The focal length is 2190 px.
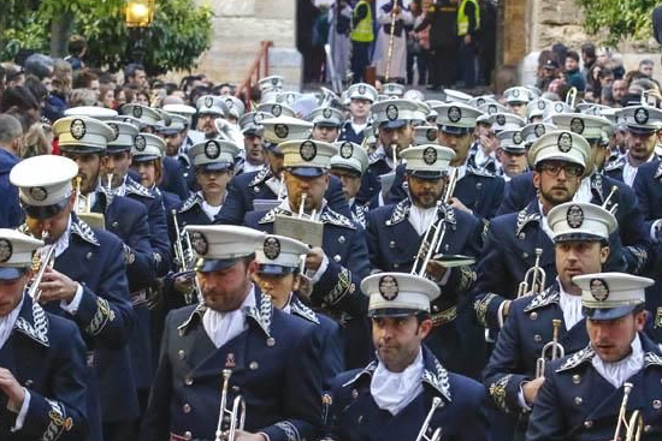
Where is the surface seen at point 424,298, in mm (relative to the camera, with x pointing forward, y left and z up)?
(8331, -355, -298)

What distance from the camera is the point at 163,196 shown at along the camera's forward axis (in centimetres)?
1414

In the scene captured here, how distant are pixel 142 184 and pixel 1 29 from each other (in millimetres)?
14136

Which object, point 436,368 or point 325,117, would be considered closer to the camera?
point 436,368

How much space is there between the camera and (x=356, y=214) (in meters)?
13.7

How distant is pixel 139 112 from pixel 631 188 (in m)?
4.44

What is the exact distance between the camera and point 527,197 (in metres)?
13.7

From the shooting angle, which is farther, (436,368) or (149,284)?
(149,284)

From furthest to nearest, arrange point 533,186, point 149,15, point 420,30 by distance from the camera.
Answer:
point 420,30 > point 149,15 > point 533,186

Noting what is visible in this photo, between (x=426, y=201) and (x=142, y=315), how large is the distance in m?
1.87

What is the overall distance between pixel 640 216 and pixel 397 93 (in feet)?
30.0

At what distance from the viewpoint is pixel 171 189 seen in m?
15.3

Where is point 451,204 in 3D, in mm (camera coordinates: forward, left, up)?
(13265, -733, 95)

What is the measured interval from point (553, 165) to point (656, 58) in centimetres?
2490

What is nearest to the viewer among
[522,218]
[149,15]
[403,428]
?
[403,428]

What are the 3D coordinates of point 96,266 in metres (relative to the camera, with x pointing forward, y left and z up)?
(10.06, 1.07, -0.21)

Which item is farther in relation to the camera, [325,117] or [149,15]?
[149,15]

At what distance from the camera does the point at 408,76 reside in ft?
141

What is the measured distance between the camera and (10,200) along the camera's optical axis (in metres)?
12.3

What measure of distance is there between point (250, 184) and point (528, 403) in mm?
5152

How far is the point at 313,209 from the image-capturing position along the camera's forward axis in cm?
1229

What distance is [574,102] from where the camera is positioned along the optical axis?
2090cm

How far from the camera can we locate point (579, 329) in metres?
9.51
